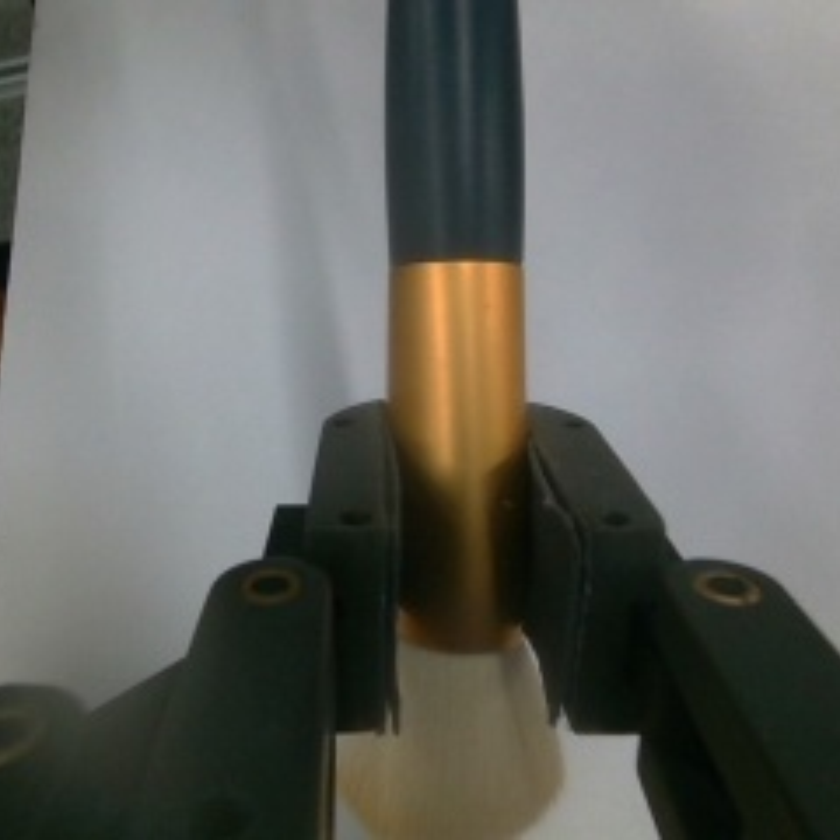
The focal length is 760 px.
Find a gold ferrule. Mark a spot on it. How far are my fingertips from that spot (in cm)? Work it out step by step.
Where the fingertips would meet: pixel (444, 463), depth ≈ 11.2 cm
Gold ferrule: pixel (460, 425), depth ≈ 7.7 cm
Forward = object depth − fingertip depth = 7.7 − 11.2 = -3.5 cm
Right of the fingertips ≈ -0.1 cm
Down from the fingertips ≈ -0.6 cm
Distance = √(forward² + right² + down²) = √((-3.5)² + (-0.1)² + (-0.6)²) = 3.6 cm
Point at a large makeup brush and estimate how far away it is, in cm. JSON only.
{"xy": [453, 778], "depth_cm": 7.7}
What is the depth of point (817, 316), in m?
0.21
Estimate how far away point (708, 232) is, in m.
0.22
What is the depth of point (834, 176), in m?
0.23
